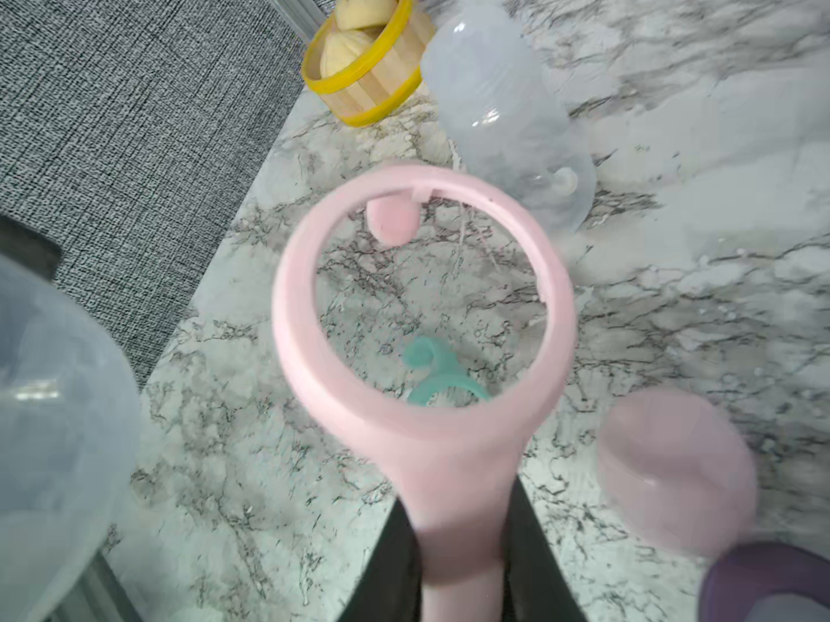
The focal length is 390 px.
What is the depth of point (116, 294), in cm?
51.6
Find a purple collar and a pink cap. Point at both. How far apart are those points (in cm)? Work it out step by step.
Purple collar: pixel (787, 584), depth ≈ 15.1 cm
Pink cap: pixel (676, 471), depth ≈ 15.6 cm
Offset across the image ≈ 5.5 cm
Depth offset = 15.6 − 15.1 = 0.5 cm
Total distance = √(offset across the image² + depth offset²) = √(5.5² + 0.5²) = 5.5 cm
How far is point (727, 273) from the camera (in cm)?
22.1
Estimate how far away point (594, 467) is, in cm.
21.3
